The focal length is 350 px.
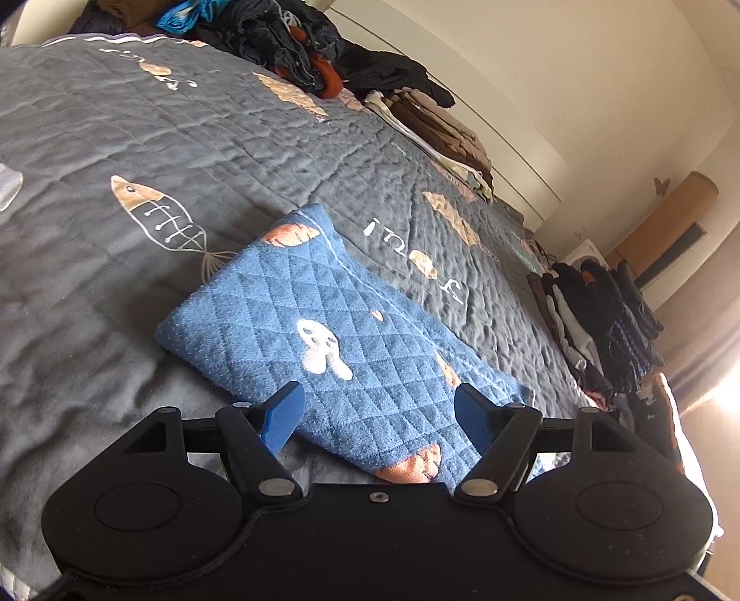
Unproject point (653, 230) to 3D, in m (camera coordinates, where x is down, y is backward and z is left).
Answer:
(-0.481, -1.676, -1.774)

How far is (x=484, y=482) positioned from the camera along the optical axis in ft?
0.206

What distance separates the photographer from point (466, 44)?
1425 millimetres

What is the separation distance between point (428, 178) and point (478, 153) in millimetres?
621

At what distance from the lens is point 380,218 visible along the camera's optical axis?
0.544 meters

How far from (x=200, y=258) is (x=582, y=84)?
2172mm

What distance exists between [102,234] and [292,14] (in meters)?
1.004

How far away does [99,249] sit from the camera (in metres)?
0.182

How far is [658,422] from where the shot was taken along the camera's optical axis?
48.9 cm

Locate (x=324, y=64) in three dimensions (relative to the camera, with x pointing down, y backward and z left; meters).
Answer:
(-0.702, -0.827, 0.158)

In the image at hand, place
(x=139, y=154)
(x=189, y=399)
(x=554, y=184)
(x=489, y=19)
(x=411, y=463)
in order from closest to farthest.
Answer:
(x=189, y=399) → (x=411, y=463) → (x=139, y=154) → (x=489, y=19) → (x=554, y=184)

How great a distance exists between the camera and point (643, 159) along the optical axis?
63.36 inches

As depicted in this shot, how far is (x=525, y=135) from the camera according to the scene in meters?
1.640

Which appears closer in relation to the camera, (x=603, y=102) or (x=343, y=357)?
(x=343, y=357)

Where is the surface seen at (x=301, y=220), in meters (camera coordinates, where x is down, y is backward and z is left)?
(-0.079, -0.312, 0.072)

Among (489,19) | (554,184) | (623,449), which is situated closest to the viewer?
(623,449)

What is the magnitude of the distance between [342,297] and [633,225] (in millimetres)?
2429

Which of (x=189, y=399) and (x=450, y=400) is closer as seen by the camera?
(x=189, y=399)

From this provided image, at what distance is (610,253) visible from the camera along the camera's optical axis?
6.346 ft

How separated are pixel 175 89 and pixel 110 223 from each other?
0.336m

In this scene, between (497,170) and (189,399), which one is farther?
(497,170)

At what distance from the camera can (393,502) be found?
0.197 ft

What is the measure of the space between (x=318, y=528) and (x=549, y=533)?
4.1cm
